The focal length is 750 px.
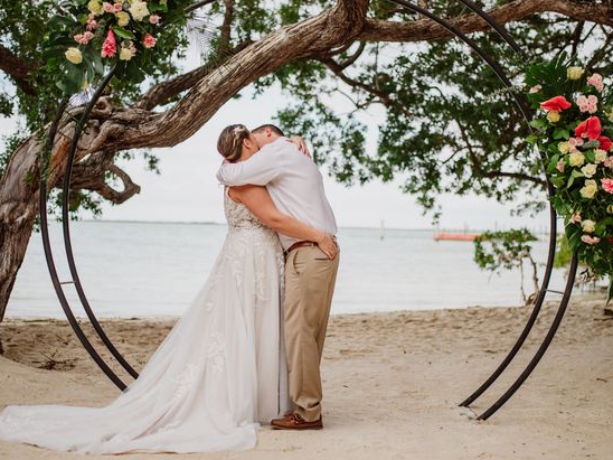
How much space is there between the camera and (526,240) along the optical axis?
11006 millimetres

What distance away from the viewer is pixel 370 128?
397 inches

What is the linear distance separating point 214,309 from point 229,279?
0.70ft

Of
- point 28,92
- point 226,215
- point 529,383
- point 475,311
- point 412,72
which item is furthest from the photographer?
point 475,311

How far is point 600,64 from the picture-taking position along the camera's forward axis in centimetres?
820

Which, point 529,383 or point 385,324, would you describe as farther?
point 385,324

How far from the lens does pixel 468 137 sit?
9.33 meters

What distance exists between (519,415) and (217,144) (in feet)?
9.05

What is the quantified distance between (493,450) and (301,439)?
1.09 m

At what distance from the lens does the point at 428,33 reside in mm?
6414

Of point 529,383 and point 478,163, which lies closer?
point 529,383

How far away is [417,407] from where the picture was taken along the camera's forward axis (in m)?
5.48

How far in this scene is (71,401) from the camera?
5149mm

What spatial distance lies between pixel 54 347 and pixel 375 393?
10.9ft

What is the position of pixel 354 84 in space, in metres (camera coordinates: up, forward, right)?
(1.76, 9.03, 0.58)

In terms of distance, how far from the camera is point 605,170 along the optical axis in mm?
4428

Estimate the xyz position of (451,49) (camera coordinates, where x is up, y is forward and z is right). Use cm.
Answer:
(202, 838, 163)

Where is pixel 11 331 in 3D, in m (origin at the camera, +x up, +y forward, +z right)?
(-1.08, 7.93, -3.13)

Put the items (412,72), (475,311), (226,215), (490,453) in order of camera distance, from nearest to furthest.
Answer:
(490,453)
(226,215)
(412,72)
(475,311)

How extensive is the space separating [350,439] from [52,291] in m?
14.0

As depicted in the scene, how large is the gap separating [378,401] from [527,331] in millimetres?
1378

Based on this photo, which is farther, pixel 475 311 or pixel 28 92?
pixel 475 311

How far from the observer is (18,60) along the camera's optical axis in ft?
23.1
